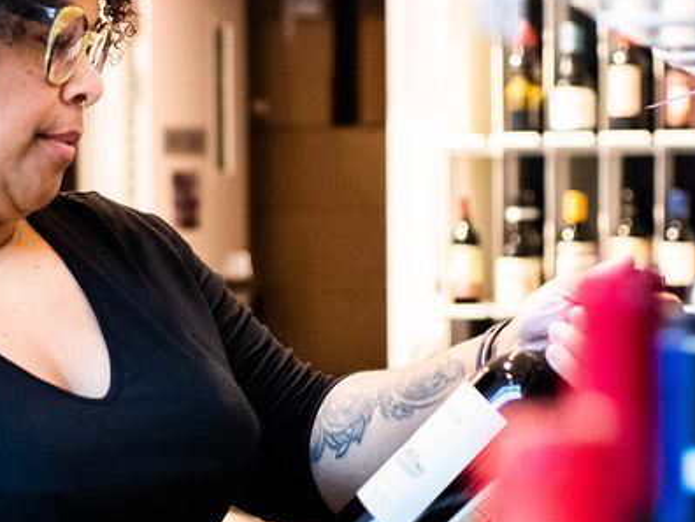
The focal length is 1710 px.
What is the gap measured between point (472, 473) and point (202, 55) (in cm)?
472

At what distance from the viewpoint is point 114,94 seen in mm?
4893

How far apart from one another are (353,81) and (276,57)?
11.9 inches

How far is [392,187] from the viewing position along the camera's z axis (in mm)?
4301

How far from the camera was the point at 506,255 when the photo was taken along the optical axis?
4168 millimetres

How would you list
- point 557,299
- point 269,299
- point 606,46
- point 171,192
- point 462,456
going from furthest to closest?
1. point 269,299
2. point 171,192
3. point 606,46
4. point 557,299
5. point 462,456

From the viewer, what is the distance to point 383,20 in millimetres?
6429

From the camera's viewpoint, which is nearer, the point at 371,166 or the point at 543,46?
the point at 543,46

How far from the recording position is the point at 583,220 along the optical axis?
4.14 meters

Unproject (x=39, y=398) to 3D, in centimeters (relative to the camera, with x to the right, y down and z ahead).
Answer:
(-20, 9, 110)

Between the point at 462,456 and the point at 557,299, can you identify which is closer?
the point at 462,456

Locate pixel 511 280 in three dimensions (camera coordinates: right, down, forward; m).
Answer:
(0.38, 0.05, 4.11)

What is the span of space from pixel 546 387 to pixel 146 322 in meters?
0.38

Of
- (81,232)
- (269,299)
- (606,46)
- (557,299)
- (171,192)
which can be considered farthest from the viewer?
(269,299)

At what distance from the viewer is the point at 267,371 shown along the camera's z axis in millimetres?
1422

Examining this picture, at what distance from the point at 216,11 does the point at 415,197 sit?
1661 mm

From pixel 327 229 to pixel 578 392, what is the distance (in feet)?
19.0

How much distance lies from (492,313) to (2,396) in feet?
10.3

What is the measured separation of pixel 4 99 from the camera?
3.54 feet

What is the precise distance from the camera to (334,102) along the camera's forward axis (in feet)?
21.1

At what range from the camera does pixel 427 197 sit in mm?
4219

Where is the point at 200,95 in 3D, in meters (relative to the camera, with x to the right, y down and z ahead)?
(-0.47, -0.53, 5.45)

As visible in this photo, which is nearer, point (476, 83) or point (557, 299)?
point (557, 299)
